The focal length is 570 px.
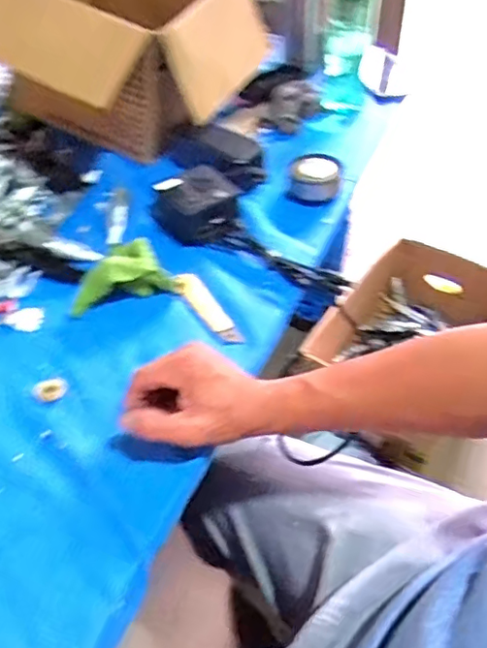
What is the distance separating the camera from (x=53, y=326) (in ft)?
1.857

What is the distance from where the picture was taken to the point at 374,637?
43.2 centimetres

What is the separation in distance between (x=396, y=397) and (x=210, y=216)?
0.308 meters

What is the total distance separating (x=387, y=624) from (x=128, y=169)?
597mm

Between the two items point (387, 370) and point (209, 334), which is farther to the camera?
point (209, 334)

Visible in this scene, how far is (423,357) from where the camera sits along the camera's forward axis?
0.412 meters

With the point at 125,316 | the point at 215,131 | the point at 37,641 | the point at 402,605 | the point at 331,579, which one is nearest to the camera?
the point at 37,641

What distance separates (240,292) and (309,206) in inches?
6.41

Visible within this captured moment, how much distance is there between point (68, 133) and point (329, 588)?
0.635 meters

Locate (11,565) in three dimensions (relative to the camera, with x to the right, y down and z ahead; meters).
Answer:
(-0.168, 0.175, 0.415)

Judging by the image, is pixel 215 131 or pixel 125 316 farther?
pixel 215 131

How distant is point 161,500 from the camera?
449 millimetres

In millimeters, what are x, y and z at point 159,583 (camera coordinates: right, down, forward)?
(-146, 454, 998)

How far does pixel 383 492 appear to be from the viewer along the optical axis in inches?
21.03

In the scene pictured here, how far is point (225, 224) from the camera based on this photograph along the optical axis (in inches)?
24.96

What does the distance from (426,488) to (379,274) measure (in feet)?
2.700

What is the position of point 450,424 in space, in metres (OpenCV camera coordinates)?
(0.153, 0.074, 0.421)

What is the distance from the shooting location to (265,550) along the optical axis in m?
0.572

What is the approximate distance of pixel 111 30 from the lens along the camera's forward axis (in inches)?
24.76

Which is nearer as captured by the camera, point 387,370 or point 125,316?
point 387,370

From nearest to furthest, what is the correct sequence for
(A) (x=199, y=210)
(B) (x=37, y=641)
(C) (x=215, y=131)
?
1. (B) (x=37, y=641)
2. (A) (x=199, y=210)
3. (C) (x=215, y=131)

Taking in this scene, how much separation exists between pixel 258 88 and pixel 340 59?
0.117 meters

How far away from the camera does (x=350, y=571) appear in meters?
0.504
